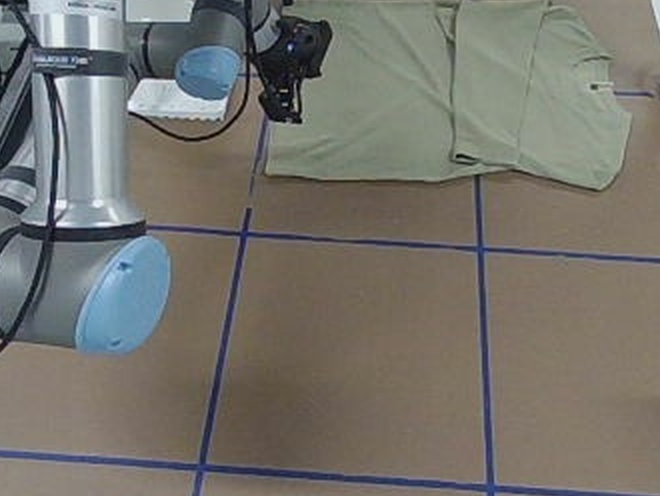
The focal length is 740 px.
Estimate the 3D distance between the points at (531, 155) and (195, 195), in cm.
60.5
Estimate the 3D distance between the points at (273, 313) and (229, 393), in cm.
14.7
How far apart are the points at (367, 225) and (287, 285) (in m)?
0.180
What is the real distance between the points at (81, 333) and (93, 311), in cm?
2.9
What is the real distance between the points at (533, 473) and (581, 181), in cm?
54.5
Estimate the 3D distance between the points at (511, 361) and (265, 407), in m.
0.375
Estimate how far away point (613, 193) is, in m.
1.307
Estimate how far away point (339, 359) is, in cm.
111.6
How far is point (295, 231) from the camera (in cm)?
125.7
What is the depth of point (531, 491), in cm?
100.3
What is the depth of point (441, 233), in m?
1.259
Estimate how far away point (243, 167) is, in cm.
133.9
